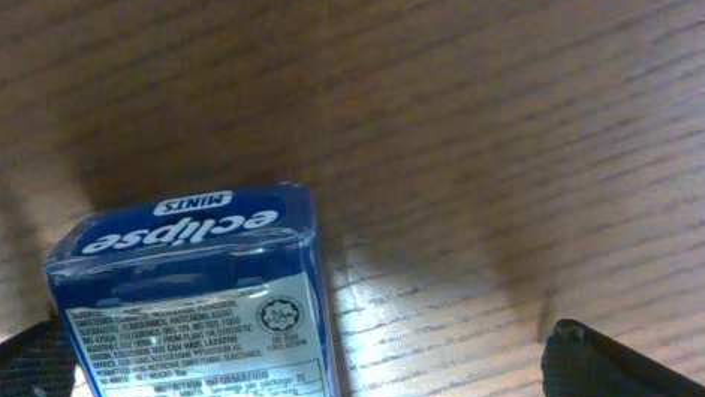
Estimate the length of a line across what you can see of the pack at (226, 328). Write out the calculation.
Real size ≈ 3.8 cm
Endpoints: (75, 350), (327, 315)
Size in pixels = √((327 − 75)² + (350 − 315)²) = 254 px
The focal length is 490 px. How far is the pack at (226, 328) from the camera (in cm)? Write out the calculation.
Depth = focal length × real size / size in pixels = 490 × 3.8 / 254 = 7.3 cm
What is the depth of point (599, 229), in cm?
8.9
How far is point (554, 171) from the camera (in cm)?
8.5
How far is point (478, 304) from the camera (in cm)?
9.5
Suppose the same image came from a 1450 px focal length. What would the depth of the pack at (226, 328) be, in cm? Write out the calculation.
Depth = focal length × real size / size in pixels = 1450 × 3.8 / 254 = 21.7 cm
